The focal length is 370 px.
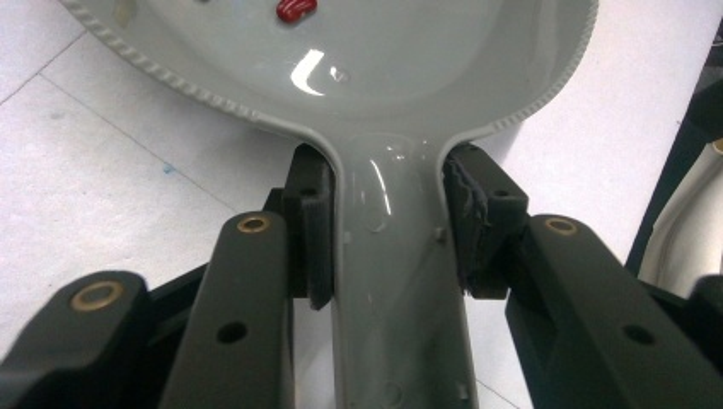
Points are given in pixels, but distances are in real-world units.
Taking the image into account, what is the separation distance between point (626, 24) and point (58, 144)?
0.755 ft

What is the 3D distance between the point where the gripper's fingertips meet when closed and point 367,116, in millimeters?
23

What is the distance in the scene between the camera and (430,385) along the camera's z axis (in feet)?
0.242

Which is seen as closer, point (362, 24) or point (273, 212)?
point (273, 212)

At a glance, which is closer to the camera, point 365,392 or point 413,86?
point 365,392

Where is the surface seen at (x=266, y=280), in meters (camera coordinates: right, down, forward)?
(-0.016, 0.012, 0.061)

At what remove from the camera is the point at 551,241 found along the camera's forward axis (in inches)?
2.80

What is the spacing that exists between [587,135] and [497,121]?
0.079 meters

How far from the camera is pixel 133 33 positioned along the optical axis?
84 millimetres

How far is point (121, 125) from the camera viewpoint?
10.5 centimetres

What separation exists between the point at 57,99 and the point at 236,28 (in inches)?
2.09

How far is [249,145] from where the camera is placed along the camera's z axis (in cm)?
11.5

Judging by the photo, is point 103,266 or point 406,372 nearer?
point 406,372

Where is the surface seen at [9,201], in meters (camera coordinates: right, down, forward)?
(-0.090, -0.001, 0.094)

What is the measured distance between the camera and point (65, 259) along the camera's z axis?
96mm

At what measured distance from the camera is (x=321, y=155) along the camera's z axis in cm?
9.4

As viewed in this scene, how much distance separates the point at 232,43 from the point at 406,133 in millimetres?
57

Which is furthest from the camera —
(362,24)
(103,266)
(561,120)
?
(561,120)

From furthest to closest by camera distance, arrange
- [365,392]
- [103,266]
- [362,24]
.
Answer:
1. [362,24]
2. [103,266]
3. [365,392]

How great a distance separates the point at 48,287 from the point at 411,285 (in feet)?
0.301

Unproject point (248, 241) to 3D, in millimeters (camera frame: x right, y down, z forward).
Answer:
(-22, 7, 70)

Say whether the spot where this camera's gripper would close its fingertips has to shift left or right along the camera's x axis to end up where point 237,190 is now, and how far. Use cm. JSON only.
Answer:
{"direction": "left", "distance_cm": 4.2}

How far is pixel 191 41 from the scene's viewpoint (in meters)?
0.103

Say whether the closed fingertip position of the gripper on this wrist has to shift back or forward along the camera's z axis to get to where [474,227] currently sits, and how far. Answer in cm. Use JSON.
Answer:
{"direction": "back", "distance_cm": 2.8}

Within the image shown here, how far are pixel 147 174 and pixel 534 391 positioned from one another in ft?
0.361

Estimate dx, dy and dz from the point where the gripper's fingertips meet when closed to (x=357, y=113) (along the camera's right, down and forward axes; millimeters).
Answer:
(-6, -23, 6)

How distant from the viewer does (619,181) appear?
15.6 centimetres
